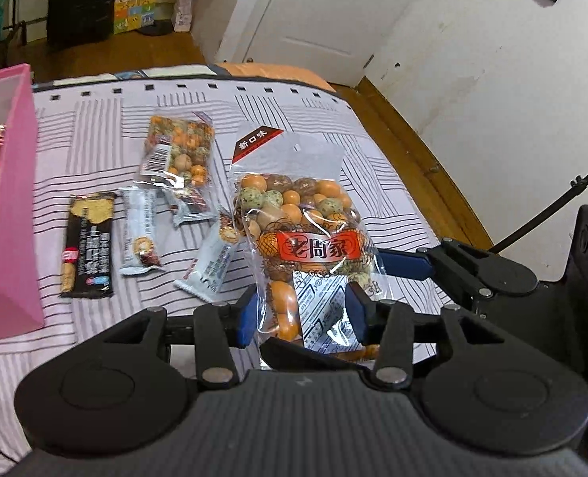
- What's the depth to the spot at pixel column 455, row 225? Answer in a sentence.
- The depth of the spot at pixel column 455, row 225 is 1.394 m.
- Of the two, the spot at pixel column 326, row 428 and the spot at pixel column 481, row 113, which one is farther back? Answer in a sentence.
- For the spot at pixel column 326, row 428 versus the spot at pixel column 481, row 113, the deeper object is the spot at pixel column 481, row 113.
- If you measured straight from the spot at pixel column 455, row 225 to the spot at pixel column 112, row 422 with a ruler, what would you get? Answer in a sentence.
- The spot at pixel column 455, row 225 and the spot at pixel column 112, row 422 sit about 1.618 m from each other.
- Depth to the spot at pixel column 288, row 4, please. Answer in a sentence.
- The spot at pixel column 288, row 4 appears at a camera distance of 1.001 m.
